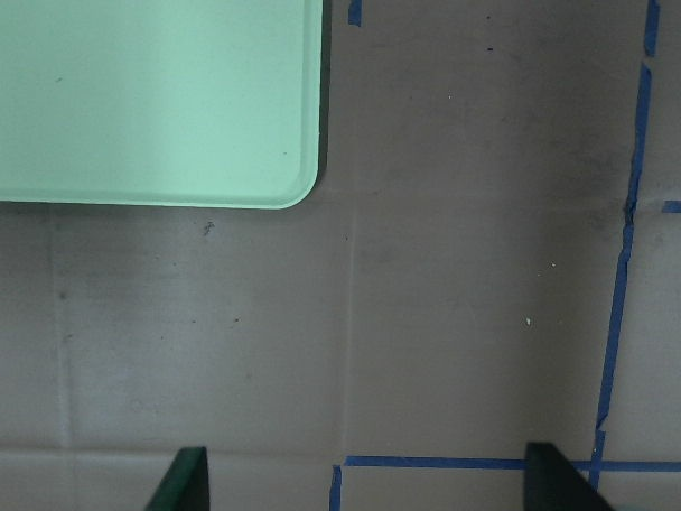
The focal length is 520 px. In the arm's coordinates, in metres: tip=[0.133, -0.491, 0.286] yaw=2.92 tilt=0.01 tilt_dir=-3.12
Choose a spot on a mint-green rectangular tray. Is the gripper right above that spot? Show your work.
Mint-green rectangular tray: at (102, 101)
Where the gripper would land: (338, 299)
Offset right in the picture ≈ -0.186 m
Offset up in the picture ≈ 0.165 m
Picture right, in the arm's axes = (cos(yaw), sin(yaw)) = (cos(2.92), sin(2.92)) = (-0.976, 0.220)
Picture up, in the arm's axes = (-sin(yaw), cos(yaw)) = (-0.220, -0.976)
Move = offset right * picture right + offset up * picture up = -0.186 * (-0.976, 0.220) + 0.165 * (-0.220, -0.976) = (0.145, -0.202) m
New position = tip + move = (0.133, -0.491) + (0.145, -0.202) = (0.278, -0.693) m
Length of the move = sqrt(0.145^2 + (-0.202)^2) = 0.249 m
Lined up (within 0.02 m)? 0.249 >= 0.02, so no
